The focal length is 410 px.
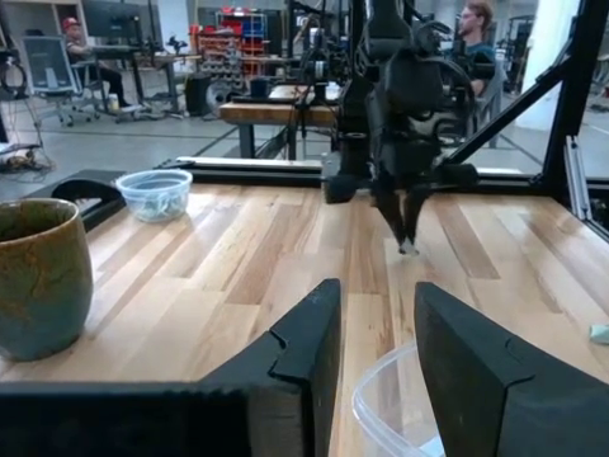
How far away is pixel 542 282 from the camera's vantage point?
448 mm

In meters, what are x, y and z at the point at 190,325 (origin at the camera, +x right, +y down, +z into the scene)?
(-0.106, 0.092, 0.400)

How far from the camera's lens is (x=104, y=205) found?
648mm

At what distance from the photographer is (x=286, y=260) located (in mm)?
511

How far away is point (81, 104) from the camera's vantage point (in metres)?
4.985

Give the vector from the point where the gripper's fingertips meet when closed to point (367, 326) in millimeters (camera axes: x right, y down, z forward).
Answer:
(40, 74, 281)

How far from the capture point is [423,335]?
3.64 inches

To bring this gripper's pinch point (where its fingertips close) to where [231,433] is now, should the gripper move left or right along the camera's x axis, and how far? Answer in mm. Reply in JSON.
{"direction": "left", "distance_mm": 28}

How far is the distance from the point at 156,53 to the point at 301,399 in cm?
531.4

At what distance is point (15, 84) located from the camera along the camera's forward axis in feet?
14.028

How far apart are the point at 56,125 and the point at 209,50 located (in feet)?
6.035

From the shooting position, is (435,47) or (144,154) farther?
(144,154)

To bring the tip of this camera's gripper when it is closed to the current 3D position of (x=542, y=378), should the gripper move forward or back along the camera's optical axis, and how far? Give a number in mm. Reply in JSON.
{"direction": "back", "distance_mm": 52}

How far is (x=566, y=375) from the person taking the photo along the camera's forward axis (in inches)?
2.24

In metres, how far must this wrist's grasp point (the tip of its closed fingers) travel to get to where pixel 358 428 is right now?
0.218

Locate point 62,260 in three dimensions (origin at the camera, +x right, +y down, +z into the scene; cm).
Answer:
(-18.5, 2.5, 33.5)

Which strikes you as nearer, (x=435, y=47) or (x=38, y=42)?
(x=435, y=47)

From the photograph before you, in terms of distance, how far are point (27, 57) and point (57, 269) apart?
489.6 cm

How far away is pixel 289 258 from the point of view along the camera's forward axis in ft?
1.687

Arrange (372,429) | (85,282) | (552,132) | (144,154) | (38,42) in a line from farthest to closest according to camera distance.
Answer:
(38,42), (144,154), (552,132), (85,282), (372,429)

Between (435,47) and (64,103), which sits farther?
(64,103)

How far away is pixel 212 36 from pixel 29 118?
6.991 ft

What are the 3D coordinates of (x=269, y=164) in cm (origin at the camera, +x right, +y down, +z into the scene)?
(-6.6, -12.6, 81.9)

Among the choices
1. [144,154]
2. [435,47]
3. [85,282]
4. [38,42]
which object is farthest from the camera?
[38,42]

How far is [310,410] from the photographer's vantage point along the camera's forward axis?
0.061 m

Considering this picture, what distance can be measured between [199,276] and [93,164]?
10.920 feet
